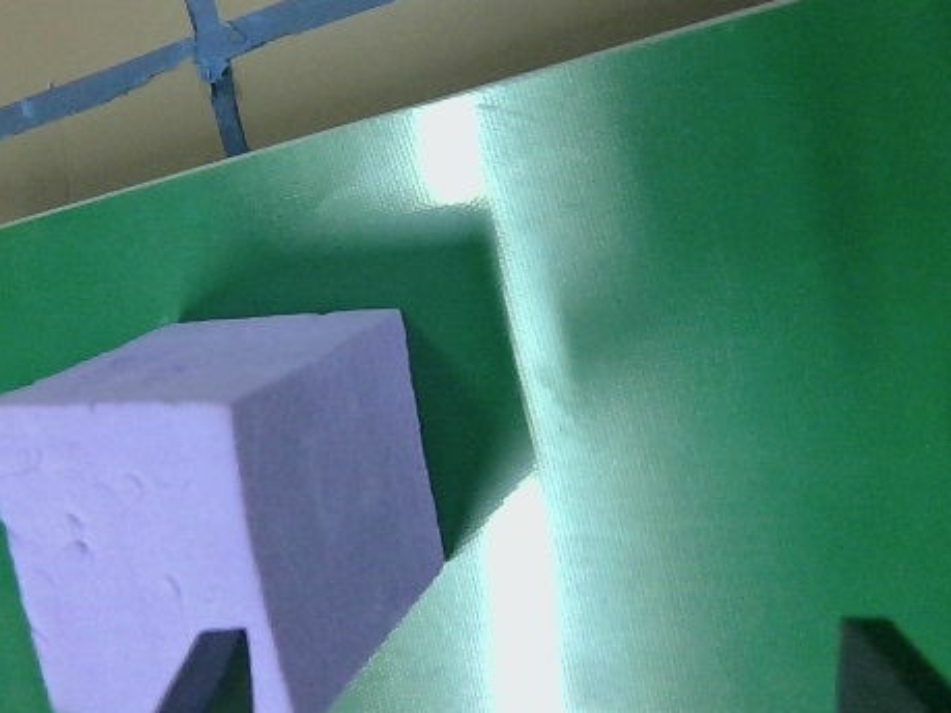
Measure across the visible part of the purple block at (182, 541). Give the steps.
Physical size ≈ 8.2 cm
Endpoints: (17, 570), (431, 498)
Size in pixels = sqrt((431 - 17)^2 + (570 - 498)^2) = 420 px
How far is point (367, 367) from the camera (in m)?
0.190
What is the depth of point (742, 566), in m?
0.182
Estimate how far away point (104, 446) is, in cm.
17.1
